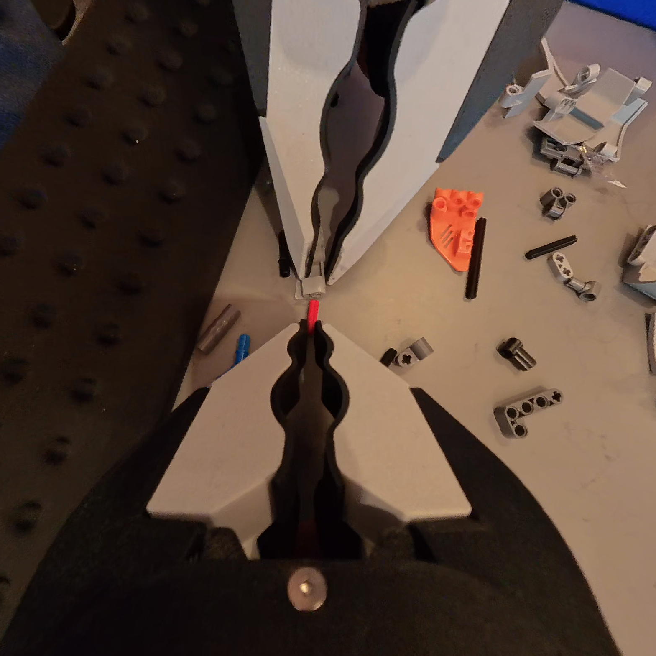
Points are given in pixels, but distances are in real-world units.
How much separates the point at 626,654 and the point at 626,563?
0.03 metres

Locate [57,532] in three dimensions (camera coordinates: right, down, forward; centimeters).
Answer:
(-8.8, 6.7, 9.8)

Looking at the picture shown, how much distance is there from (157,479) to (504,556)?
0.07m

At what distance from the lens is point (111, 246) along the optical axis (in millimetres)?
132

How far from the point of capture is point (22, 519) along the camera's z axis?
9.7 centimetres

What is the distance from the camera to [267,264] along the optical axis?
0.16 m

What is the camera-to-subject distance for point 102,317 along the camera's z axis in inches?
4.85

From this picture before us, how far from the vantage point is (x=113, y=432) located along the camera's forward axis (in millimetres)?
112

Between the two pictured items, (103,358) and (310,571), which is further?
(103,358)

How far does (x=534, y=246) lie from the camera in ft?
0.64

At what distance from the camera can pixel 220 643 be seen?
0.130ft

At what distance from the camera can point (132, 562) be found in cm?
5.0

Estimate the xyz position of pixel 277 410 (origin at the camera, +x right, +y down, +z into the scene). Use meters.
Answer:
(-0.014, 0.023, 0.088)

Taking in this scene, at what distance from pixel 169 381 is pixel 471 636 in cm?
12.1

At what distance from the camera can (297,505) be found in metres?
0.13

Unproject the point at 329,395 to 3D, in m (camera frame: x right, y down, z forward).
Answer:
(0.000, 0.022, 0.106)

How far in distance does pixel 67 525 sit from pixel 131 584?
0.02 metres

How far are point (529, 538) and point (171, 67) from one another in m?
0.22

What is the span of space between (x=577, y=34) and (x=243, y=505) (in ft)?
1.16
